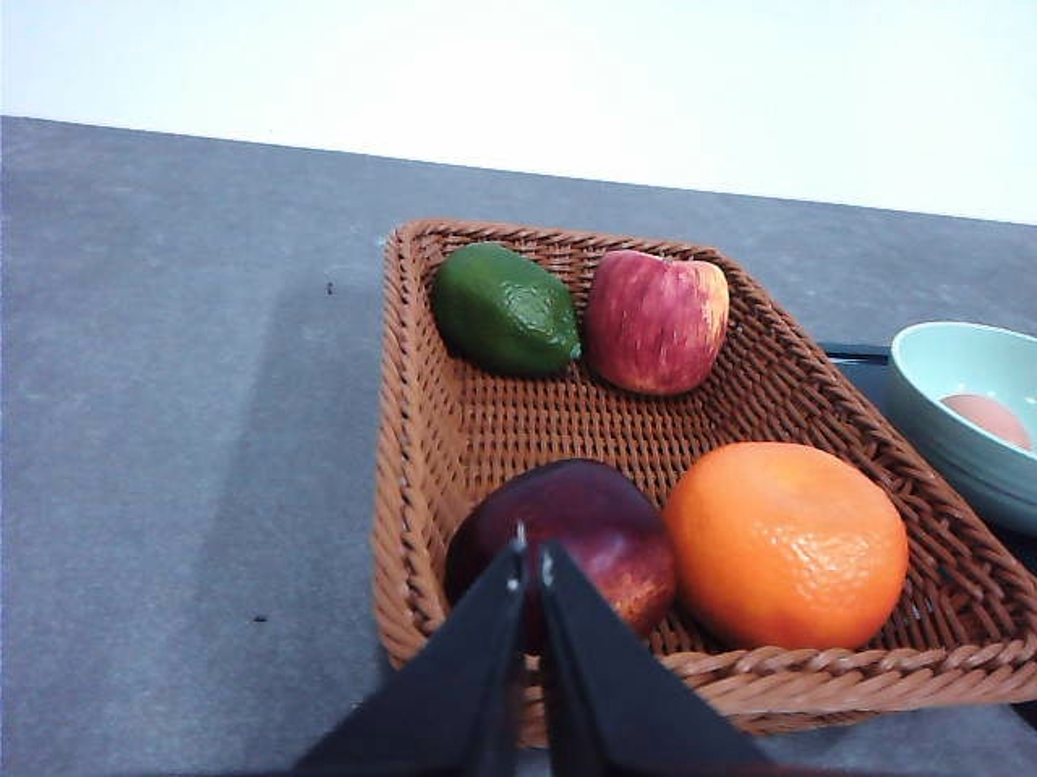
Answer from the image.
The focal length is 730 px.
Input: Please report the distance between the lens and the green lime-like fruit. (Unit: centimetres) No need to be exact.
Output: 35cm
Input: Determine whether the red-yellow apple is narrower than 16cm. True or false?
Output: true
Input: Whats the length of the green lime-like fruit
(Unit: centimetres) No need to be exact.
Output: 8cm
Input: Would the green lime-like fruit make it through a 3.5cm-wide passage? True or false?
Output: false
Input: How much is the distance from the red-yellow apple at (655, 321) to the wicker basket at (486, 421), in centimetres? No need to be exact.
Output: 9cm
